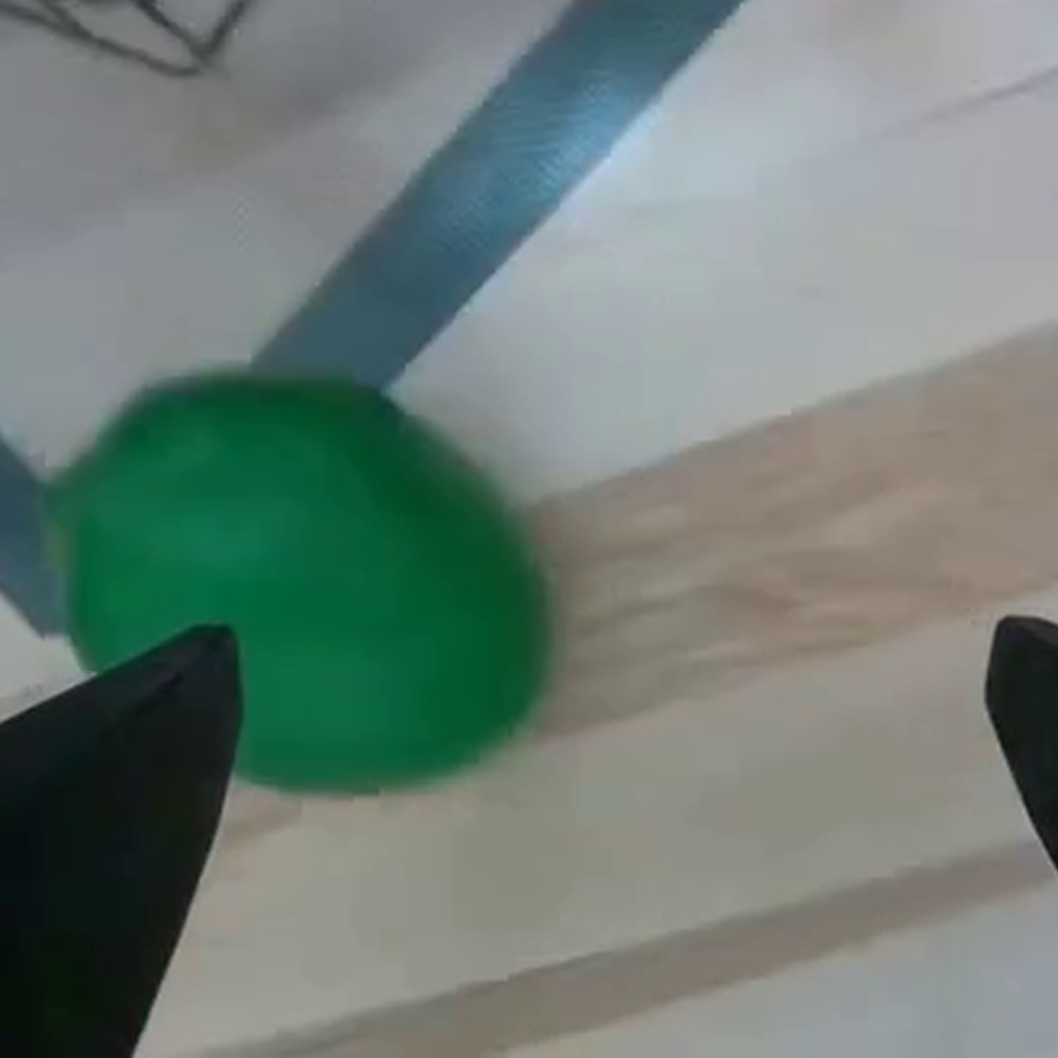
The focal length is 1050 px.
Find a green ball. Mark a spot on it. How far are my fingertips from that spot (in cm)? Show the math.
Where the fingertips would meet: pixel (614, 671), depth ≈ 11.0 cm
Green ball: pixel (303, 583), depth ≈ 15.5 cm
Ahead = object depth − fingertip depth = 15.5 − 11.0 = 4.5 cm
Right of the fingertips ≈ -4.2 cm
Down from the fingertips ≈ -0.5 cm
Straight-line distance = √(ahead² + right² + down²) = √(4.5² + (-4.2)² + (-0.5)²) = 6.2 cm
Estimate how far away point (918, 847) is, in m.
0.20
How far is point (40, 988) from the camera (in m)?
0.07
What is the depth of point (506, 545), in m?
0.17
